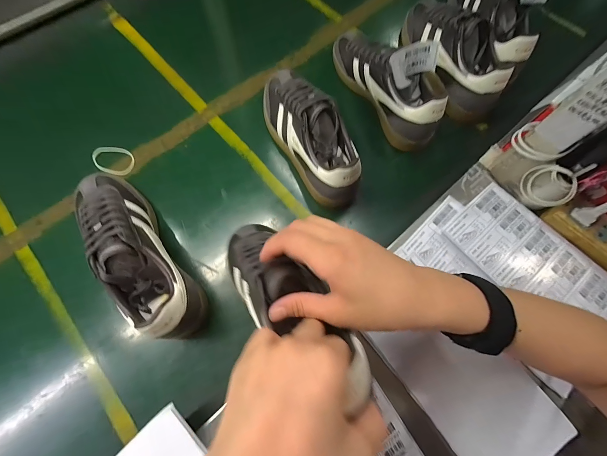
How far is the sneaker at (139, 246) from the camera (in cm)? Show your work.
Edges: (85, 177), (185, 338)
True span parallel to the image plane ≈ 24.2 cm
Apparent span = √((185 - 85)² + (338 - 177)²) = 190 px
Focal length ≈ 270 px
Distance from the camera = focal length · true span / apparent span = 270 · 24.2 / 190 = 34.4 cm
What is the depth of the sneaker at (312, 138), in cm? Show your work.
Edges: (271, 77), (354, 199)
True span parallel to the image plane ≈ 22.5 cm
Apparent span = √((354 - 271)² + (199 - 77)²) = 148 px
Distance from the camera = focal length · true span / apparent span = 270 · 22.5 / 148 = 41.0 cm
